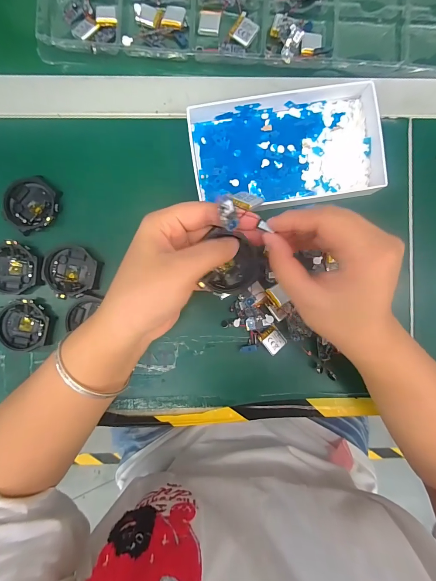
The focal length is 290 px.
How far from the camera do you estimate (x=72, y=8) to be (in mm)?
279

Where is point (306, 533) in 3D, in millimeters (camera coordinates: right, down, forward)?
(67, 185, 224)

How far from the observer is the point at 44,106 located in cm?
28.4

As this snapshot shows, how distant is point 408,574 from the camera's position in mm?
194

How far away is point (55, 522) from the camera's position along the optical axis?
0.209 metres

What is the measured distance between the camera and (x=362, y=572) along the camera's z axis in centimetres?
19.5

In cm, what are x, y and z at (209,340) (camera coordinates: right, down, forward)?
(-0.9, 5.0, 29.1)

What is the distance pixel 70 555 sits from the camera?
209 mm

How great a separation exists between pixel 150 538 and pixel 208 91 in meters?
0.386

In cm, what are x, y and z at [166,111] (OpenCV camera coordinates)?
(-5.2, -17.8, 28.5)

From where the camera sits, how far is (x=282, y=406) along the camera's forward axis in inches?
11.59

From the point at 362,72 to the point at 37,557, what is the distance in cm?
48.5

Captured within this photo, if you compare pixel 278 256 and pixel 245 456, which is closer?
pixel 278 256

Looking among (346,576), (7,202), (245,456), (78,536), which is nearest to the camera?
(346,576)

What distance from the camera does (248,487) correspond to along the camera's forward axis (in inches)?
10.74

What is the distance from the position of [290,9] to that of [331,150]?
0.148m

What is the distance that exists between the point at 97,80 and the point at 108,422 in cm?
33.7

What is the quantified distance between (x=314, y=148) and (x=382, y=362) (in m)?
0.206

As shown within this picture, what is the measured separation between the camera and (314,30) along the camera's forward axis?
0.298 metres

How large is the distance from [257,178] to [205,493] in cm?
30.3

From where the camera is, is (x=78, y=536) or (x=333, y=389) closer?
(x=78, y=536)

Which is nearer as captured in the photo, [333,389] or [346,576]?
[346,576]

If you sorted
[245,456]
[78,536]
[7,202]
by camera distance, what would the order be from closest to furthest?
[78,536] → [7,202] → [245,456]
